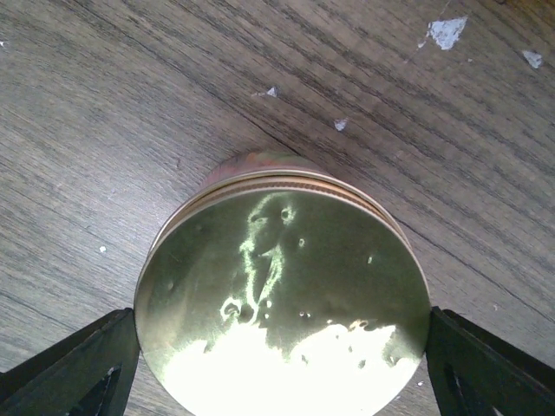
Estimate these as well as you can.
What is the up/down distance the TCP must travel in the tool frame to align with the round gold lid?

1.2 cm up

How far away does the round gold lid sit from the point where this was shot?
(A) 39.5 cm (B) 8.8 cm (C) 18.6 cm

B

